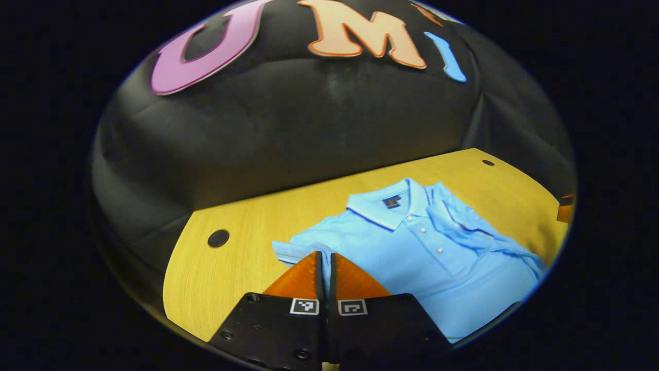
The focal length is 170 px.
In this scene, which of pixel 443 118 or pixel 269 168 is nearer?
pixel 269 168

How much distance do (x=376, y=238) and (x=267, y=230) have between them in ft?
0.60

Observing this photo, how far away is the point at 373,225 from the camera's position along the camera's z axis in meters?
0.26

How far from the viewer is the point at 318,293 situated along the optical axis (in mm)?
76

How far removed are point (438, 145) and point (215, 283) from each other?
0.69 m

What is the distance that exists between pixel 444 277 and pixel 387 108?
0.39 metres

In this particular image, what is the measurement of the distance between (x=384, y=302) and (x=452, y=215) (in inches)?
9.55

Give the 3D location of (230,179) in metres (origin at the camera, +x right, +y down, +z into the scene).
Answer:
(-0.217, -0.020, 0.312)

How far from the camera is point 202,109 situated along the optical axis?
20.5cm

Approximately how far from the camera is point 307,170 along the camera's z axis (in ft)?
1.19

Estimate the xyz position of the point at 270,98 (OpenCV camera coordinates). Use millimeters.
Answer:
(-110, -185, 247)

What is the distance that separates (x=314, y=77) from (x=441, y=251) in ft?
1.30

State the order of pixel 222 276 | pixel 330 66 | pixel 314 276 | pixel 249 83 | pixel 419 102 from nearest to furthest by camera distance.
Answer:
1. pixel 314 276
2. pixel 222 276
3. pixel 249 83
4. pixel 330 66
5. pixel 419 102

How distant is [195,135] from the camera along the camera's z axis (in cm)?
22.7

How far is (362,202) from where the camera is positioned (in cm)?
29.9

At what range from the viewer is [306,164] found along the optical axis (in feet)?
1.15

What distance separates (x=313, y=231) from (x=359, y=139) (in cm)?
24.5

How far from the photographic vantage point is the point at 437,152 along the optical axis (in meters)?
0.47

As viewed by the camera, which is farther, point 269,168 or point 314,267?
point 269,168

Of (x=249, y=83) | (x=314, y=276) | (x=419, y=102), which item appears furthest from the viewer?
(x=419, y=102)

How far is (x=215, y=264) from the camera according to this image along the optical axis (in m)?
0.20

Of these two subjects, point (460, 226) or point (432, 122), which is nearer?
point (460, 226)

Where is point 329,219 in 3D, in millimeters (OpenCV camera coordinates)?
(-1, 62, 277)
